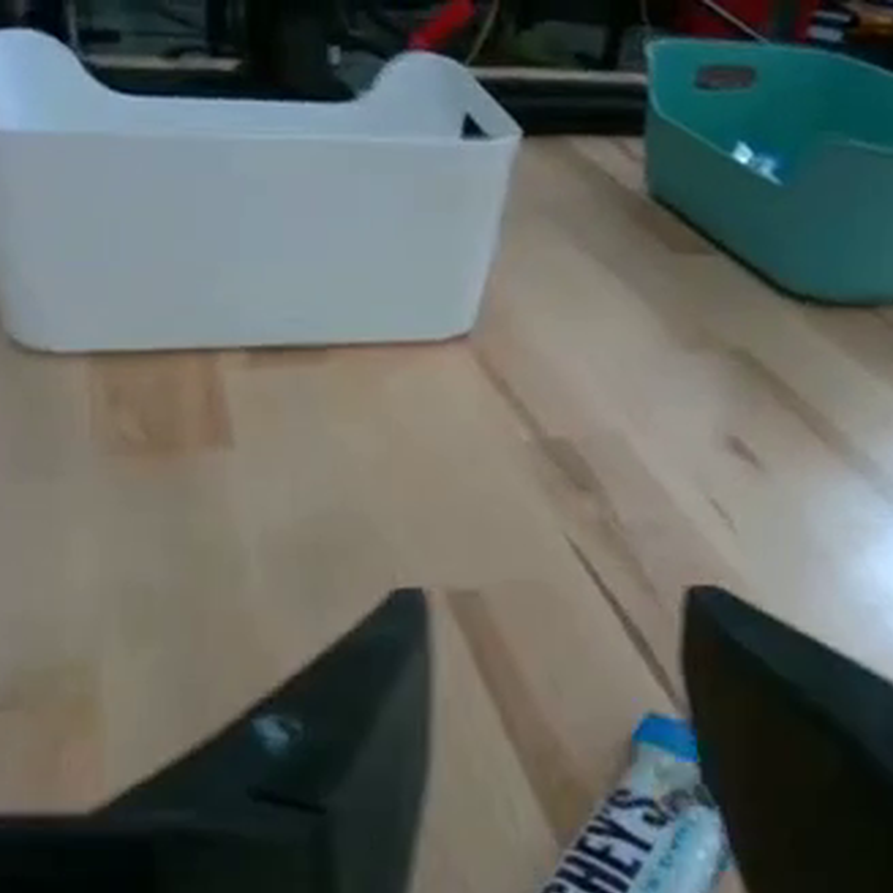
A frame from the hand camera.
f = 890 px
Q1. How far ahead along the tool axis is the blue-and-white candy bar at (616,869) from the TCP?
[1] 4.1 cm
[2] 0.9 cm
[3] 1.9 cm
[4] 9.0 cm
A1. 1

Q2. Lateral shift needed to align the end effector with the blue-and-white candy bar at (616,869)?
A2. 1.3 cm to the right

